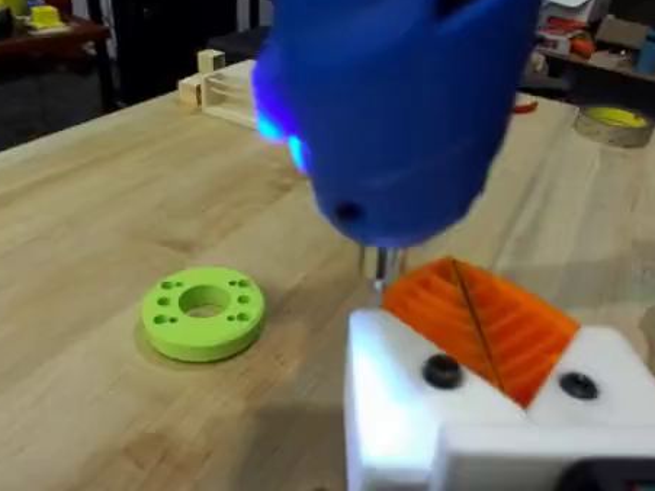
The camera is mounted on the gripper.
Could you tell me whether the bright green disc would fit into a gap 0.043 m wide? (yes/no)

No.

